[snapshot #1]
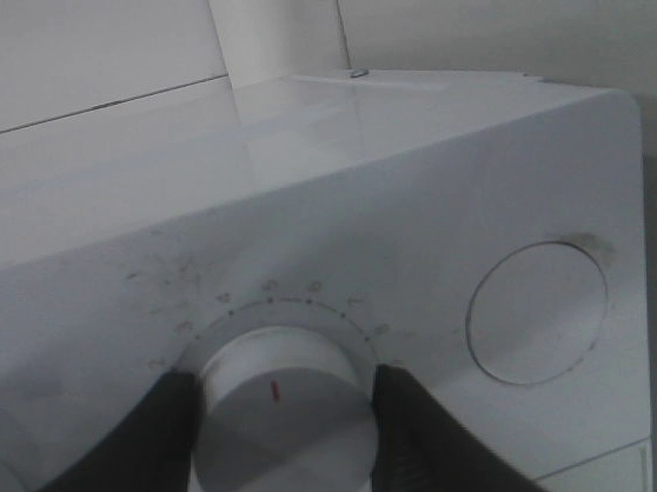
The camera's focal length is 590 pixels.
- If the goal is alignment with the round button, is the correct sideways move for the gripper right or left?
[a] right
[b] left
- a
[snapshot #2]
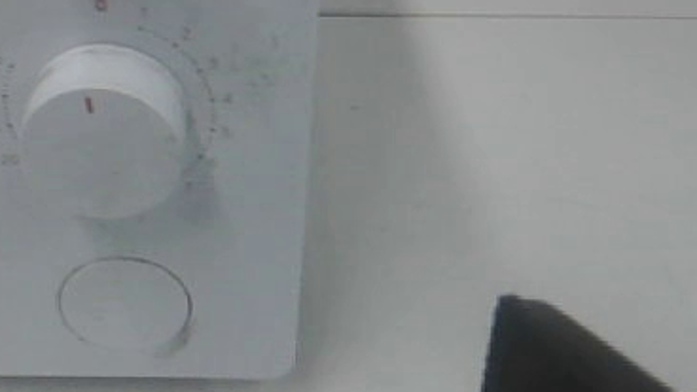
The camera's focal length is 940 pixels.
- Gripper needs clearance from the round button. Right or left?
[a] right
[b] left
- a
